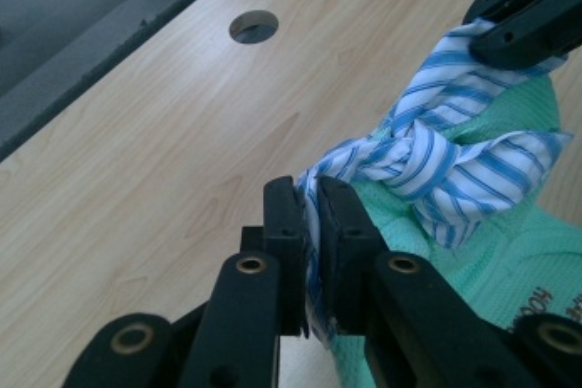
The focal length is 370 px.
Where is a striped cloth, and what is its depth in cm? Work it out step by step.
Position in the image: (460, 182)
Endpoints: (394, 105), (496, 210)
Size in the image = sqrt((496 - 394)**2 + (210 - 105)**2) = 146 px
Real size ~ 4.1 cm
Depth = focal length * real size / size in the image = 370 * 4.1 / 146 = 10.4 cm
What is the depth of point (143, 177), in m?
0.291
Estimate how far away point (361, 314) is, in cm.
7.7
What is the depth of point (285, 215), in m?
0.084
